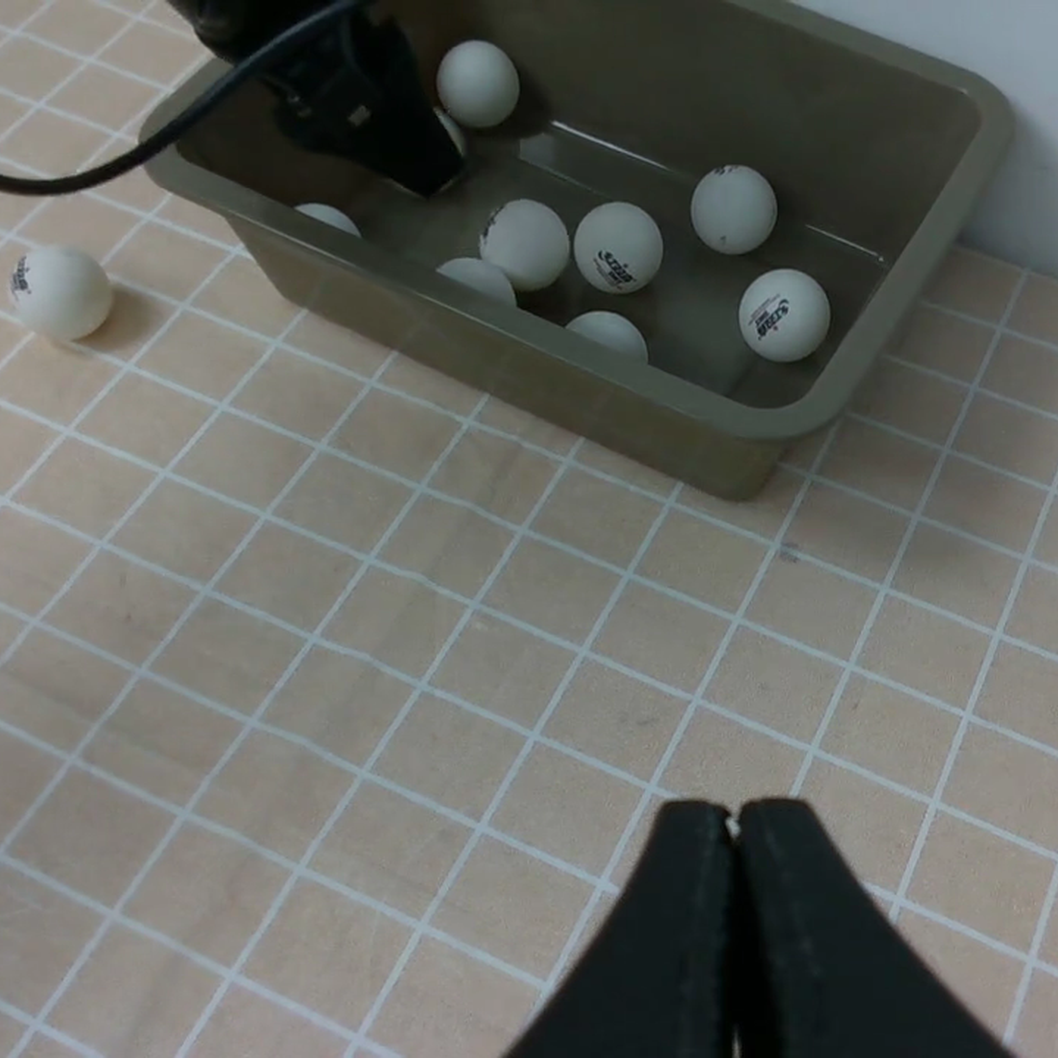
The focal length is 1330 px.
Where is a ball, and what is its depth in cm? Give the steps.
Position in the image: (782, 306)
Edge pixels: (784, 269), (784, 362)
Span in pixels = 362 - 269 = 93 px
Physical span ≈ 3.9 cm
Distance = focal length × physical span / span in pixels = 1330 × 3.9 / 93 = 55.8 cm
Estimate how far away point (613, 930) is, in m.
0.092
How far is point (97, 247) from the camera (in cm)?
61.5
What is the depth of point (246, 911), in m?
0.453
